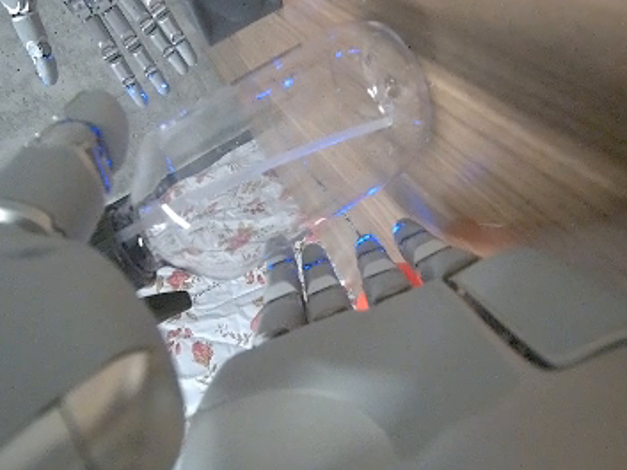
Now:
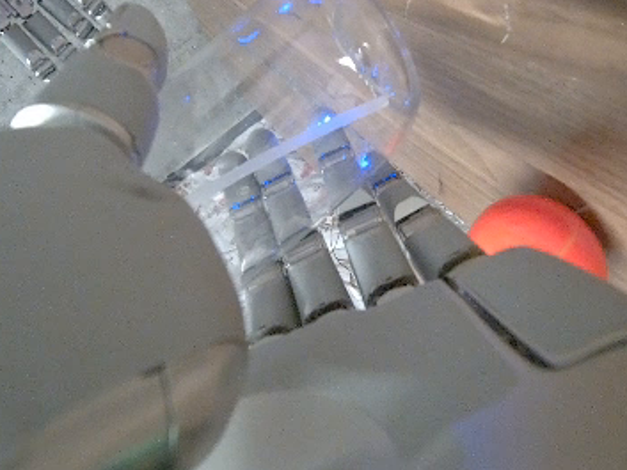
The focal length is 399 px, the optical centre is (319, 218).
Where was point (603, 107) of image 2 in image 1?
[442, 217]
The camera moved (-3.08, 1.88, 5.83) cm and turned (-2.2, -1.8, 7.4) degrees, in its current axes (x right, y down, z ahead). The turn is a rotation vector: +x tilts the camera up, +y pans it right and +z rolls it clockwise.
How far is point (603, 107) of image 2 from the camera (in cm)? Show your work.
Match in image 1: (442, 217)
Lens distortion: small, but non-square pixels can throw off triangulation
Estimated depth ≈ 13.5 cm
